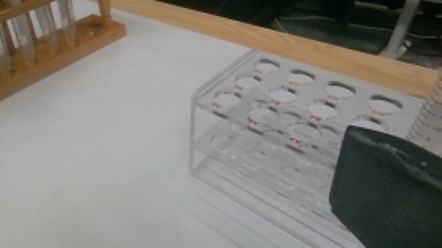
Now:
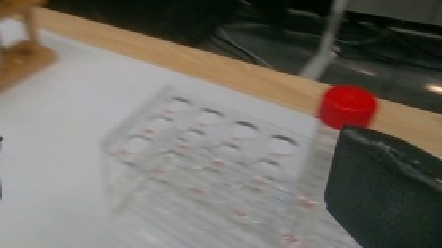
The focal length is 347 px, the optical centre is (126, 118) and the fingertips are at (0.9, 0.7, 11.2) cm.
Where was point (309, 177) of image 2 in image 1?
[419, 132]
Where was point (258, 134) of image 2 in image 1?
[355, 94]
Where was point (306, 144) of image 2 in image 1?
[412, 103]
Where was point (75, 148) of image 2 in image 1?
[150, 112]
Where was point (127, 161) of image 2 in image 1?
[219, 112]
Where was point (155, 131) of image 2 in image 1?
[245, 88]
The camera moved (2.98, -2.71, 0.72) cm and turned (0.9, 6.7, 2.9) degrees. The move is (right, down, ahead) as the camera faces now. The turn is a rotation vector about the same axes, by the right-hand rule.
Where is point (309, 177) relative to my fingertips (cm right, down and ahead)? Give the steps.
Same point in image 1: (419, 132)
Lens distortion: small
Without the rotation = (419, 132) rotated by (-0.9, -6.7, -2.9) degrees = (356, 123)
Disparity in y = 123 - 177 = -54 px
Pixels from centre = 123 - 118 = 5 px
Depth = (focal length * move down - pixels from centre * move ahead) / disparity = (347 * (-2.71) - 5 * 0.72) / (-54) = (-940.37 - 3.6) / (-54) = -943.97 / (-54) = 17.5 cm
Right of the camera = (x - centre x) * depth / focal length = (309 - 126) * 17.5 / 347 = 9.2 cm
Down from the camera = (y - centre y) * depth / focal length = (177 - 118) * 17.5 / 347 = 3.0 cm
From the fingertips = (right, down, depth) - fingertips = (9.2, 3.0, 17.5) - (0.9, 0.7, 11.2) = (8.3, 2.3, 6.3) cm
Would the fingertips close on that exact spot? no
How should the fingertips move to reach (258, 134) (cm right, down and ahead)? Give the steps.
Same point in image 1: (355, 94)
Lens distortion: small
Without the rotation = (355, 94) rotated by (-0.9, -6.7, -2.9) degrees = (299, 91)
Disparity in y = 91 - 134 = -43 px
Pixels from centre = 91 - 118 = -27 px
Depth = (focal length * move down - pixels from centre * move ahead) / disparity = (347 * (-2.71) - (-27) * 0.72) / (-43) = (-940.37 - (-19.44)) / (-43) = -920.93 / (-43) = 21.4 cm
Right of the camera = (x - centre x) * depth / focal length = (258 - 126) * 21.4 / 347 = 8.1 cm
Down from the camera = (y - centre y) * depth / focal length = (134 - 118) * 21.4 / 347 = 1.0 cm
From the fingertips = (right, down, depth) - fingertips = (8.1, 1.0, 21.4) - (0.9, 0.7, 11.2) = (7.2, 0.3, 10.2) cm
Would the fingertips close on that exact spot? no
